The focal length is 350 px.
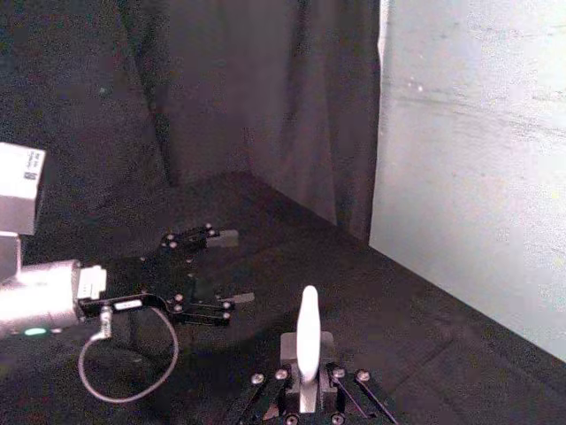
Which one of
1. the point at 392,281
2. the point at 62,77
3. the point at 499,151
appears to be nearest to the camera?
the point at 392,281

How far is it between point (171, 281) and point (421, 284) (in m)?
0.33

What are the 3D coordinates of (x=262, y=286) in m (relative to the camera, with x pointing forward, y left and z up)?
(0.486, 0.028, -0.102)

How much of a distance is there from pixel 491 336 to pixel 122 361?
1.350 ft

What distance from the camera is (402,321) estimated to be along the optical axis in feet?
1.37

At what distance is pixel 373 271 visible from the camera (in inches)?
19.59

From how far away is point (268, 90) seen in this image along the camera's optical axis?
29.90 inches

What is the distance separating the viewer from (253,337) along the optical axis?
41.1 cm

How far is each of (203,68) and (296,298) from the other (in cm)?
49.7

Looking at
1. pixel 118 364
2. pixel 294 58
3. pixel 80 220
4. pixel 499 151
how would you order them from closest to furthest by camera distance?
pixel 118 364 → pixel 499 151 → pixel 80 220 → pixel 294 58

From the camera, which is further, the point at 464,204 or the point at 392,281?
the point at 464,204

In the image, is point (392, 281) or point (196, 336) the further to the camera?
point (392, 281)

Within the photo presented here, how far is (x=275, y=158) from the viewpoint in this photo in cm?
84.7

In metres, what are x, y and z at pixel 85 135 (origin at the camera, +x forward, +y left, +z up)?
(0.643, 0.366, 0.144)

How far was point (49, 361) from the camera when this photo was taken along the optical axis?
38.8 centimetres

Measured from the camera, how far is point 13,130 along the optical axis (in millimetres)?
594

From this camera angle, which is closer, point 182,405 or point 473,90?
point 182,405

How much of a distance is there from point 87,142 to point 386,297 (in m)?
0.59

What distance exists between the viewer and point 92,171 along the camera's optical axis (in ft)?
2.21

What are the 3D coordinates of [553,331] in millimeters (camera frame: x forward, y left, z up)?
(662, -519, -227)

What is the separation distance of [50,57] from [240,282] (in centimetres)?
49.0

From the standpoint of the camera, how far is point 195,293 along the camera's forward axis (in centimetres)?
32.3

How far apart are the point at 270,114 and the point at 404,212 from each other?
402 millimetres
